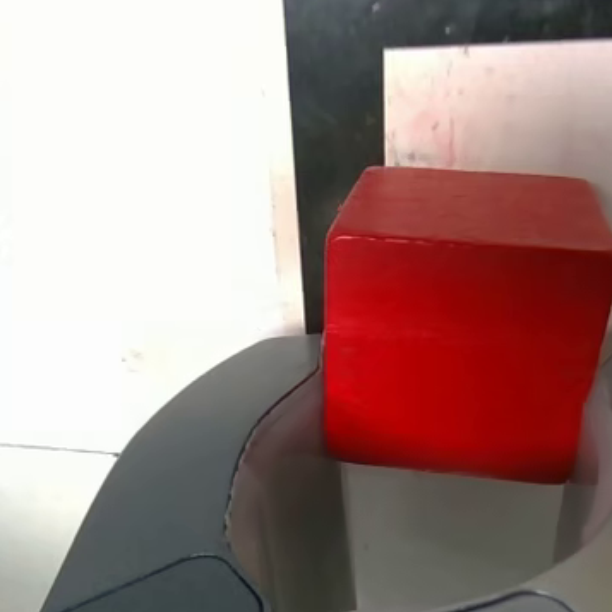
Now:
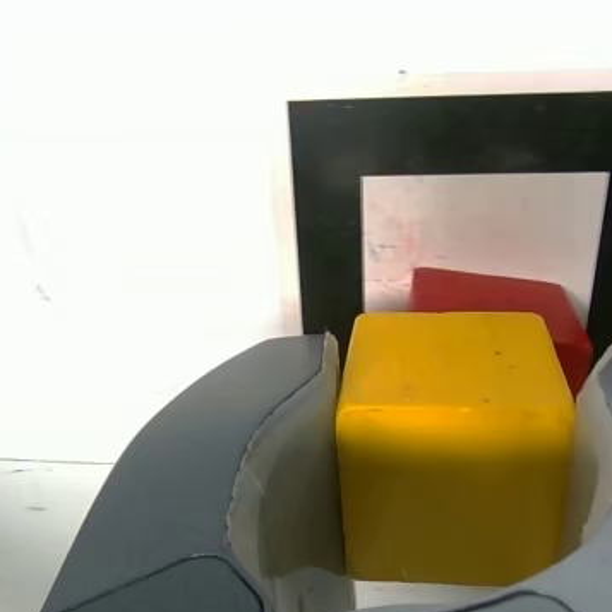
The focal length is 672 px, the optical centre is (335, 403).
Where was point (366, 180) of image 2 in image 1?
[390, 56]
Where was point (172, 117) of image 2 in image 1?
out of view
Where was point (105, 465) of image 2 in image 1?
[64, 452]
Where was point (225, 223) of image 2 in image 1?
[197, 124]
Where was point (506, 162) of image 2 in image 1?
[595, 21]
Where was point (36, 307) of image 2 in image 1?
out of view
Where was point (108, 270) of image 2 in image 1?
[49, 192]
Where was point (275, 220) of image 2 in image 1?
[263, 118]
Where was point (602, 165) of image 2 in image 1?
out of view
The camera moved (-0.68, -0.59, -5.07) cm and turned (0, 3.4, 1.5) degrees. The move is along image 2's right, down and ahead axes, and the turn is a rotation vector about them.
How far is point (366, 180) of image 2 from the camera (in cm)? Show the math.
Match in image 1: (390, 56)
Lens distortion: small
With the camera's turn undone = (390, 56) rotated by (0, -3.4, -1.5) degrees = (341, 56)
Parallax in y = 56 − 180 = -124 px
Pixels from centre = 56 − 403 = -347 px
Depth = (focal length × move down − pixels from centre × move ahead) / parallax = (672 × (-0.59) − (-347) × (-5.07)) / (-124) = (-396.48 − 1759.29) / (-124) = -2155.77 / (-124) = 17.4 cm
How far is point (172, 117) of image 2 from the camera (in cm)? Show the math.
Match in image 1: out of view, so can't triangulate
Estimated depth ≈ 16.9 cm
